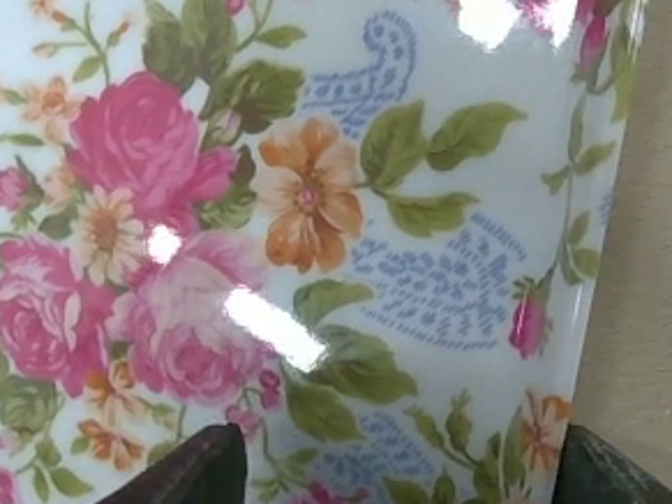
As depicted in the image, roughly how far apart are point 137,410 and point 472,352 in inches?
2.55

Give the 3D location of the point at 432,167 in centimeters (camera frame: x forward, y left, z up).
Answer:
(14.8, -1.6, 1.3)

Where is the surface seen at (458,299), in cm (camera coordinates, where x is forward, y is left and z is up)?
(14.8, -2.0, -0.8)

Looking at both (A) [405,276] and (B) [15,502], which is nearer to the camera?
(A) [405,276]

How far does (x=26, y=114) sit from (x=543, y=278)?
99 mm

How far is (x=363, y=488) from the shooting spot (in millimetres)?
155

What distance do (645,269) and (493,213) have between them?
0.025m

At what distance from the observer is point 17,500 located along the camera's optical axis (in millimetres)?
182

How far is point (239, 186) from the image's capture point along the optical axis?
16.0cm

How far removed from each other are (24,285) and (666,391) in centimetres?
11.8

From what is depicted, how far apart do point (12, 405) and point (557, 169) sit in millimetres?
114

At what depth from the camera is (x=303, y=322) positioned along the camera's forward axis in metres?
0.157

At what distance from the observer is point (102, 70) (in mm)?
167

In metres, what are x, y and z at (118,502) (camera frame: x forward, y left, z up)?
(0.106, 0.025, -0.029)

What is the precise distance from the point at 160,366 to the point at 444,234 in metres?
0.058

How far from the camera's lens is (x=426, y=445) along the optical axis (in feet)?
0.496

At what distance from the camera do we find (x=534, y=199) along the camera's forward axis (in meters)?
0.142

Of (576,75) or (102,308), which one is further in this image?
(102,308)

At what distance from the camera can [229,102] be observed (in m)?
0.159

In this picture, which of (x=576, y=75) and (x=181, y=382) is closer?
(x=576, y=75)

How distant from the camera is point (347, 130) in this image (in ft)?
0.500
